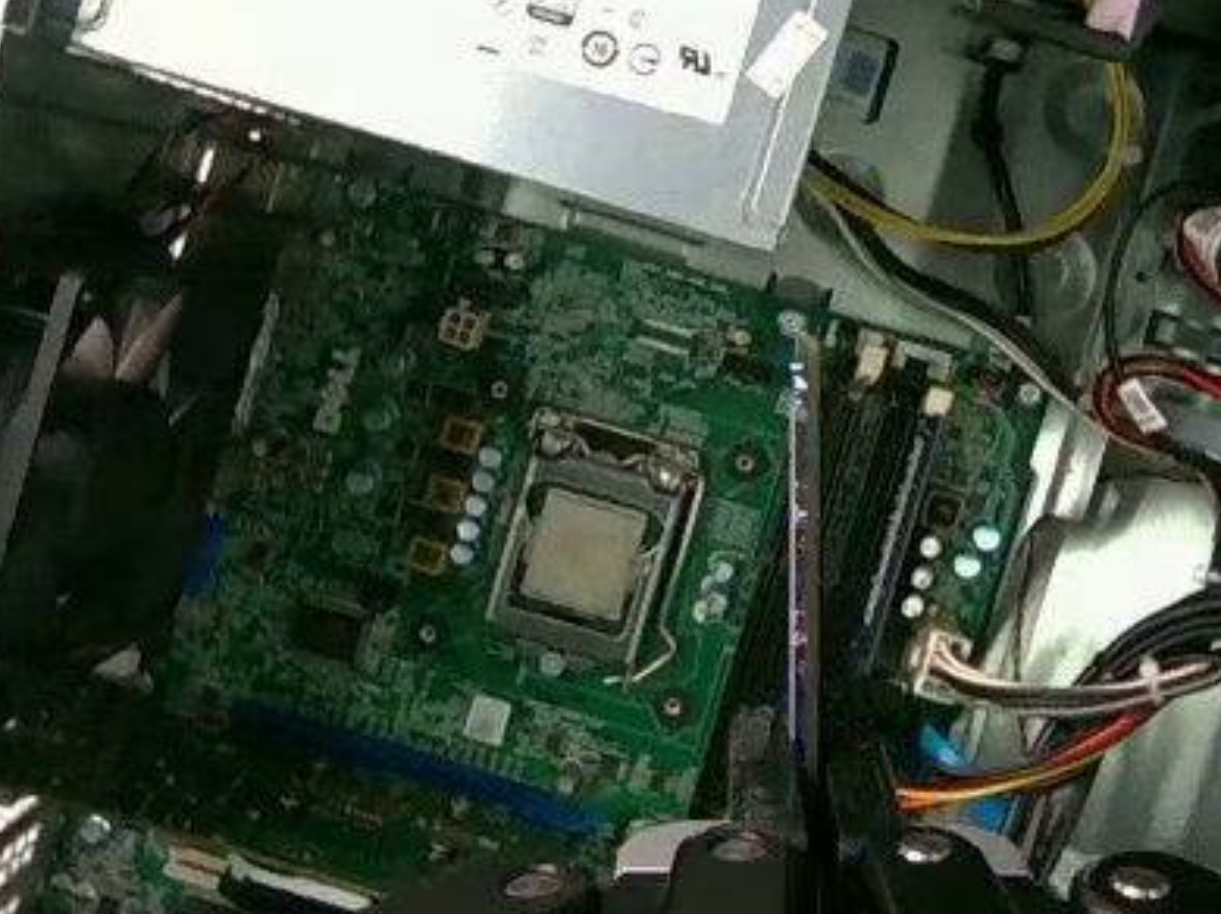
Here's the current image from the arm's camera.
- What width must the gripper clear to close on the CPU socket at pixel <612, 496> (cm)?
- 4.8 centimetres
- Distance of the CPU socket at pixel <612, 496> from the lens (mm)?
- 359 millimetres
